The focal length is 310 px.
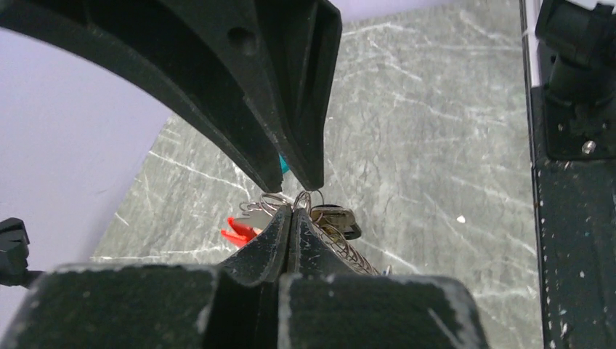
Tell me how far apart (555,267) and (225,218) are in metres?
0.434

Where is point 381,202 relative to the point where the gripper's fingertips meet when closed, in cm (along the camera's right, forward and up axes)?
(10.5, 27.2, -1.7)

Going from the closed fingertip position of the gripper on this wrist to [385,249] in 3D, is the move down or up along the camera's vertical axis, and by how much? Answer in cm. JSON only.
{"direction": "down", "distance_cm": 7.3}

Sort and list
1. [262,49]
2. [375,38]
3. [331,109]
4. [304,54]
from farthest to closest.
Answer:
1. [375,38]
2. [331,109]
3. [304,54]
4. [262,49]

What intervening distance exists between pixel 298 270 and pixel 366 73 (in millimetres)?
534

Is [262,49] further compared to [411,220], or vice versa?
[411,220]

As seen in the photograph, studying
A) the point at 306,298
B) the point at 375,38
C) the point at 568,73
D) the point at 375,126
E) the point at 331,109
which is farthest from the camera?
the point at 375,38

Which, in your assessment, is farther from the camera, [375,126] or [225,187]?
[225,187]

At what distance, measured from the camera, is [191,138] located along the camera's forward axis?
0.664 metres

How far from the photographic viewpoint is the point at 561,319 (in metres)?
0.290

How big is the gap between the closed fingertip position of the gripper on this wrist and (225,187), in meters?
0.423

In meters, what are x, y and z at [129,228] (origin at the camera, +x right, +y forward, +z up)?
(-0.338, 0.593, -0.099)

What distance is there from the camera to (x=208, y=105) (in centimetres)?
12.3

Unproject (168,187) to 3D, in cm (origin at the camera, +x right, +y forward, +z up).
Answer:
(-27.2, 61.2, -2.1)

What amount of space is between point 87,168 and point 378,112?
0.546 metres

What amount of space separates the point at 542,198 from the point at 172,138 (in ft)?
2.191

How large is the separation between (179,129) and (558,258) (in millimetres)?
690

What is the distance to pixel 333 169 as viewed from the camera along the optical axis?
0.479 meters

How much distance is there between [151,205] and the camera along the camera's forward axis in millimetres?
602

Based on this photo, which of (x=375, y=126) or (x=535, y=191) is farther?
(x=375, y=126)

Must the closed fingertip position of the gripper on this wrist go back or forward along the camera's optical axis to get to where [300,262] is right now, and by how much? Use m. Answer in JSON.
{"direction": "back", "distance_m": 0.066}

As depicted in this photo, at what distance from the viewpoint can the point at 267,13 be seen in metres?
0.096

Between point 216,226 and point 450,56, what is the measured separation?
47.1 centimetres

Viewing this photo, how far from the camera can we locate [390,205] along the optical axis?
415 millimetres

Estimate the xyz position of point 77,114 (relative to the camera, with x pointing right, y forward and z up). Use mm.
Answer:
(-423, 571, 114)

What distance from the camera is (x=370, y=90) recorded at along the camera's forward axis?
21.03 inches

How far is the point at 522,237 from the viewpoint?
0.336 m
